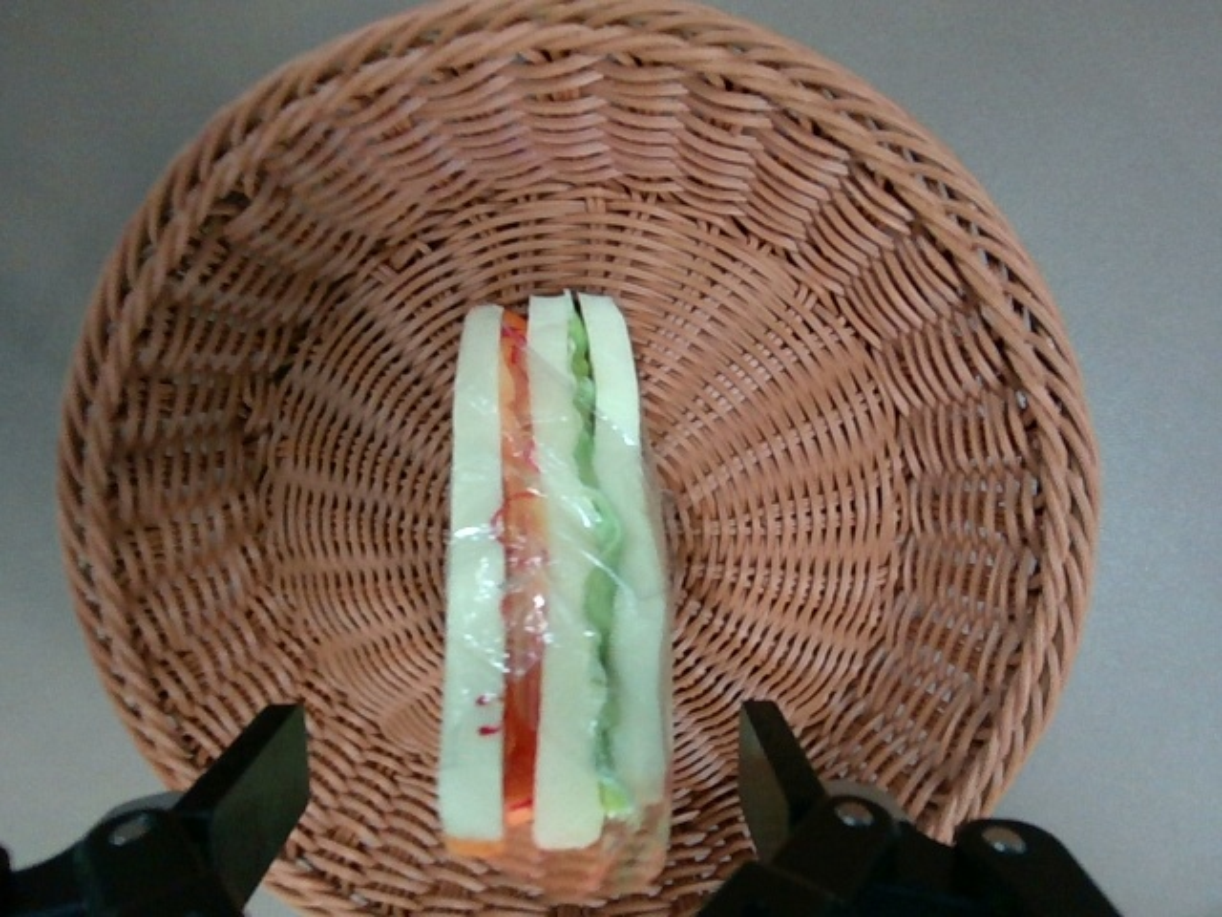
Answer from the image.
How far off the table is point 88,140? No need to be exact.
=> About 0 cm.
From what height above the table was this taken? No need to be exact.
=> About 25 cm.
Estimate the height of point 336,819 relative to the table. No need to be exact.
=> About 4 cm.
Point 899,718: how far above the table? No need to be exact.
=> About 3 cm.
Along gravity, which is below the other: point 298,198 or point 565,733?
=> Point 298,198.
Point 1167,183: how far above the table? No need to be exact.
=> About 0 cm.
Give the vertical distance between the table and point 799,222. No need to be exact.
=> About 2 cm.
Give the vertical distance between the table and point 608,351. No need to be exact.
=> About 5 cm.
